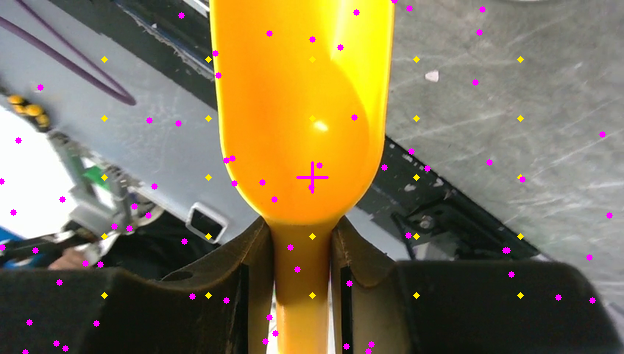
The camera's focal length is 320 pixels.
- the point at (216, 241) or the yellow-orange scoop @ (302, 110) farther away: The point at (216, 241)
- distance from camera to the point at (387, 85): 11 centimetres
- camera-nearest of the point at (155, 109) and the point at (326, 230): The point at (326, 230)
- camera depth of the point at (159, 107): 41 centimetres
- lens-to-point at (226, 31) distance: 10 centimetres
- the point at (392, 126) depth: 28 centimetres
